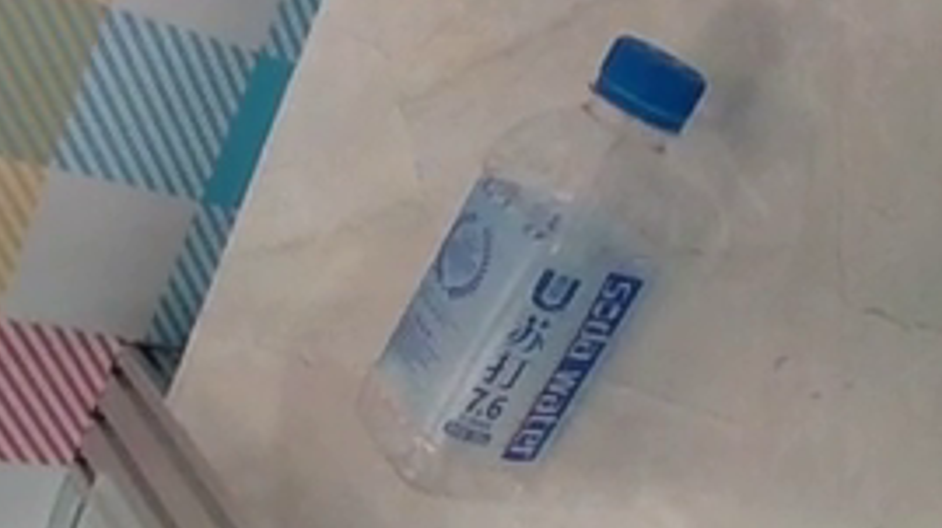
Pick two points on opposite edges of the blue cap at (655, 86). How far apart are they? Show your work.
True span: about 3.0 cm
Edge pixels: (607, 59), (692, 108)
Apparent span = sqrt((692 - 607)^2 + (108 - 59)^2) = 98 px
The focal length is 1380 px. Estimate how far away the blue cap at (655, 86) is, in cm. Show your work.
Distance from the camera = focal length * true span / apparent span = 1380 * 3.0 / 98 = 42.2 cm
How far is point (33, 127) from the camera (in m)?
0.673
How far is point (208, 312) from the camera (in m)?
0.691
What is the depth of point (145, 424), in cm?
71.7
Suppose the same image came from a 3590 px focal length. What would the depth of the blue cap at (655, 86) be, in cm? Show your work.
Distance from the camera = focal length * true span / apparent span = 3590 * 3.0 / 98 = 109.9 cm
